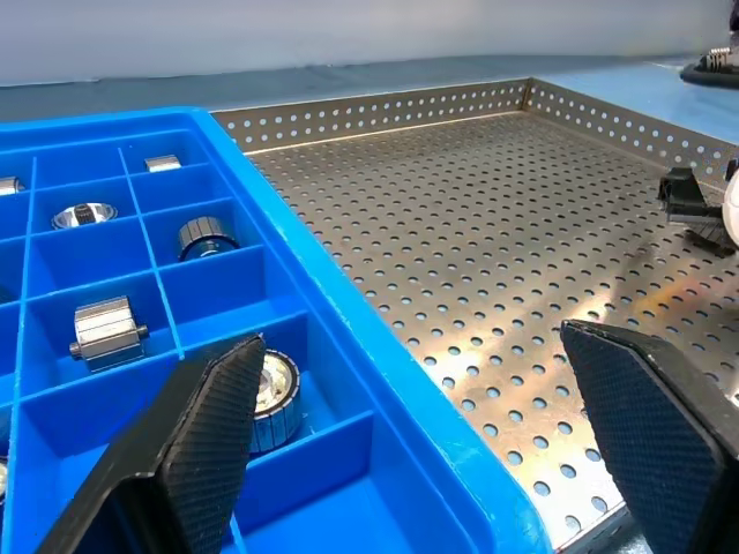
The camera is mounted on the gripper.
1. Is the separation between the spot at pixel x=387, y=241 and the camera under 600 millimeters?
Yes
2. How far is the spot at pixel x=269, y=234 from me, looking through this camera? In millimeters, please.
~212 millimeters
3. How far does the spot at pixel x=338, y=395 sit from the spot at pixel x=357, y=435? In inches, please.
~1.1 inches
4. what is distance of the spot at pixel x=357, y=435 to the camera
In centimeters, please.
~14.9 centimeters
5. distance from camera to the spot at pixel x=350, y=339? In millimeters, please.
~153 millimeters
